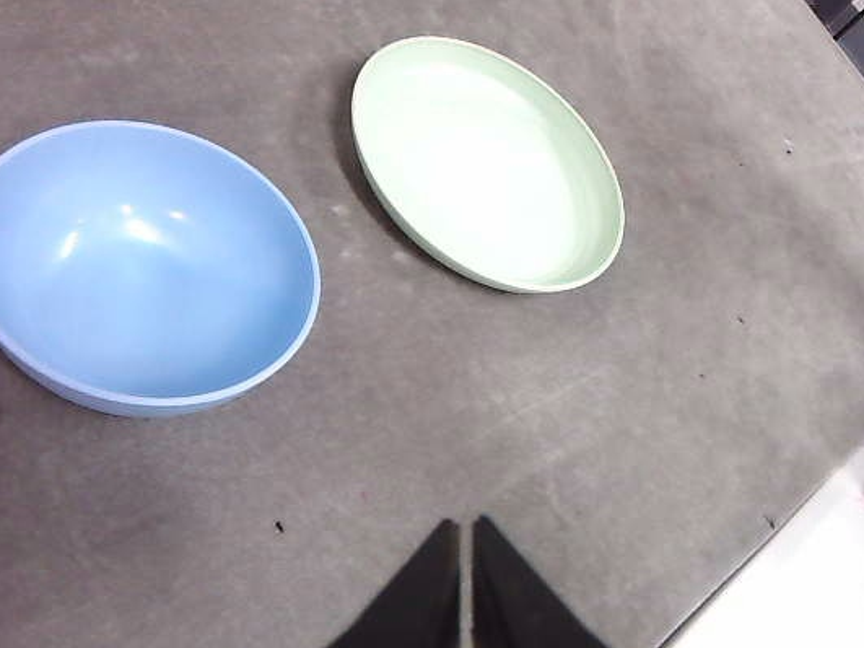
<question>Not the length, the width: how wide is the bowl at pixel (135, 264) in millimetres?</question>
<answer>~133mm</answer>
